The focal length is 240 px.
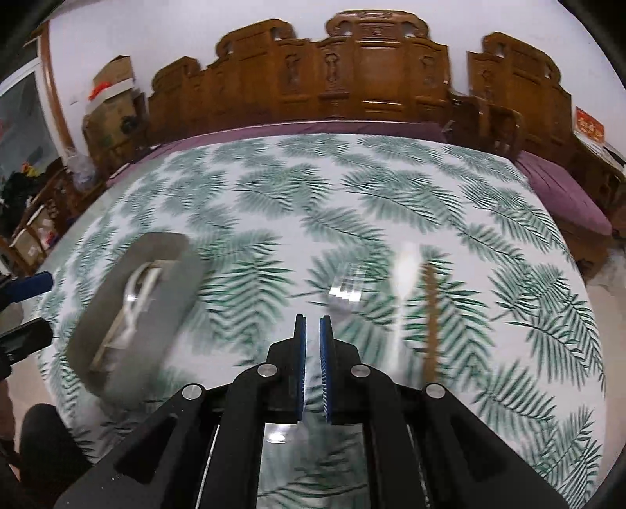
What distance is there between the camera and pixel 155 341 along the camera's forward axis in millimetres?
196

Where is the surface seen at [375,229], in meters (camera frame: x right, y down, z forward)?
(0.081, -0.045, 0.300)

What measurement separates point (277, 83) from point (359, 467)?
58.53 inches

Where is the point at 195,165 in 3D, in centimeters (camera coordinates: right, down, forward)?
(-32.6, -27.7, 57.8)

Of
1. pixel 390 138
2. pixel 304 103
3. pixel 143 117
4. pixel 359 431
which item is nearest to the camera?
pixel 359 431

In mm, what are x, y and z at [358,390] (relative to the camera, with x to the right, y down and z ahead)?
(16, 44, 74)

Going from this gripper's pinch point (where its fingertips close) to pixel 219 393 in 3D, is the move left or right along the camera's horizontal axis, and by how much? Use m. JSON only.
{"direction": "left", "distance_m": 0.033}

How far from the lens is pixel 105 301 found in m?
0.227

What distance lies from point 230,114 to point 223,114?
0.059 meters

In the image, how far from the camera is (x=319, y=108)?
3.515 feet

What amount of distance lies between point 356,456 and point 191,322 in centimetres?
20.9

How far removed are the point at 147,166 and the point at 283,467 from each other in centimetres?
100.0

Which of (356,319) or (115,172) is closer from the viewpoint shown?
(356,319)

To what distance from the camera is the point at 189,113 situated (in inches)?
50.49

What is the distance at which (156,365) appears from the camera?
0.640ft

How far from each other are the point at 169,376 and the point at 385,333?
0.217 m

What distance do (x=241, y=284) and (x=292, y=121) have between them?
3.867ft

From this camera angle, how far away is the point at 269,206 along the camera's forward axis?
36.5 centimetres

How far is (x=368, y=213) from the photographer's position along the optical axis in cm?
32.3

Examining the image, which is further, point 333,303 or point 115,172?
point 115,172

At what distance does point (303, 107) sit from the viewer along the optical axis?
1091mm

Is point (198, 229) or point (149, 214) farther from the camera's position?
point (149, 214)

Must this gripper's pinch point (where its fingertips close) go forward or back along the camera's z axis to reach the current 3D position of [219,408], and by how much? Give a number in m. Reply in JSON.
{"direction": "back", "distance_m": 0.064}

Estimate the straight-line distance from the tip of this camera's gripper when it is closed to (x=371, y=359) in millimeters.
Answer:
91

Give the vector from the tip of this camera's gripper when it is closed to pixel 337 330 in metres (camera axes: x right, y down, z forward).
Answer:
(0.023, 0.024, 0.084)

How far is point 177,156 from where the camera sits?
0.698 m

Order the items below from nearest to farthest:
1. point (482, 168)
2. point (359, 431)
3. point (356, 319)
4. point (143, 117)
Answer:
point (359, 431)
point (356, 319)
point (482, 168)
point (143, 117)
